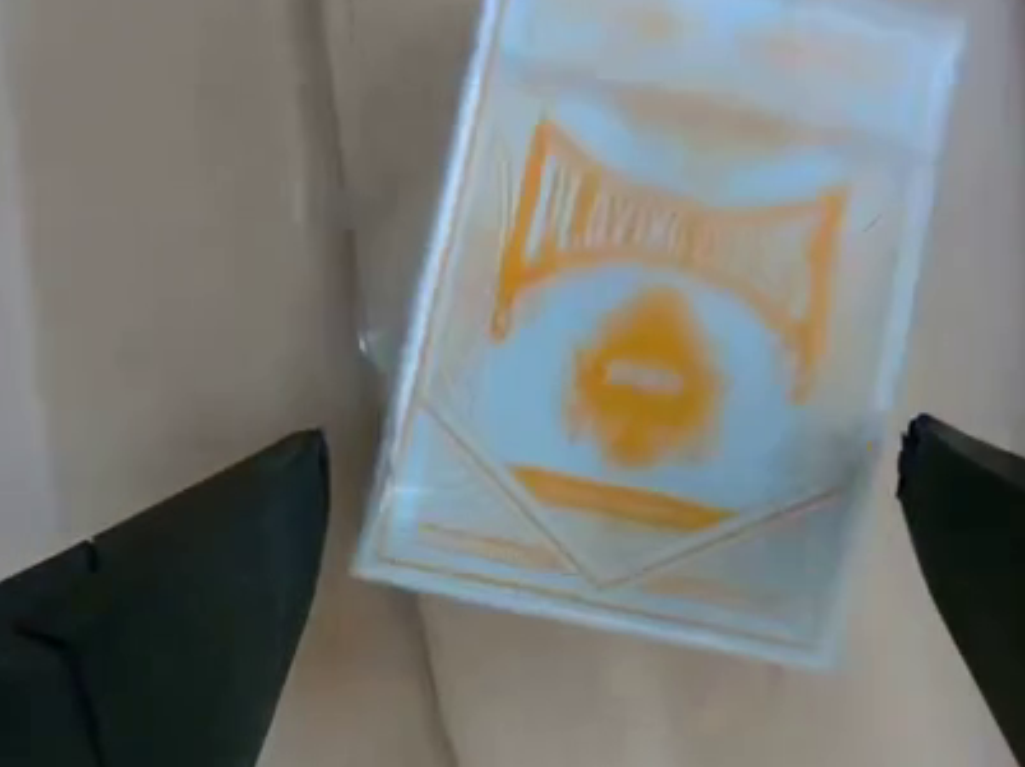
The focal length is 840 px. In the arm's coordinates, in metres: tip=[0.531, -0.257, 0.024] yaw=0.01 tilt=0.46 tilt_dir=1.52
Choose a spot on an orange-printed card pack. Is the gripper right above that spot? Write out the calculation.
Orange-printed card pack: pixel (661, 421)
Spot straight below the gripper: (636, 476)
Offset right in the picture ≈ 0.003 m
Offset up in the picture ≈ 0.007 m
Picture right, in the arm's axes = (cos(yaw), sin(yaw)) = (cos(0.01), sin(0.01)) = (1.000, 0.010)
Picture up, in the arm's axes = (-sin(yaw), cos(yaw)) = (-0.010, 1.000)
Move = offset right · picture right + offset up · picture up = 0.003 · (1.000, 0.010) + 0.007 · (-0.010, 1.000) = (0.003, 0.007) m
Target = tip + move = (0.531, -0.257) + (0.003, 0.007) = (0.534, -0.250) m
Length of the move = √(0.003² + 0.007²) = 0.008 m
Lined up (within 0.02 m)? 0.008 < 0.02, so yes
